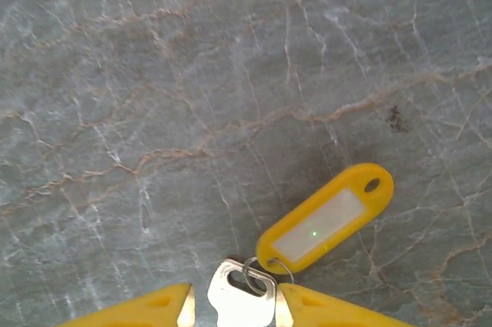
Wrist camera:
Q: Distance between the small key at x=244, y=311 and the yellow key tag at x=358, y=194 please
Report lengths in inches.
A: about 2.3in
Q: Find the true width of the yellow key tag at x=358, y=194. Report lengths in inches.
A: about 0.7in
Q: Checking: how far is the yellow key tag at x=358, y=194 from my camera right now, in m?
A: about 0.105m
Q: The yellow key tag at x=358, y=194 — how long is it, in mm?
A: about 49mm
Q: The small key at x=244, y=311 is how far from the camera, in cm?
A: about 12.3cm
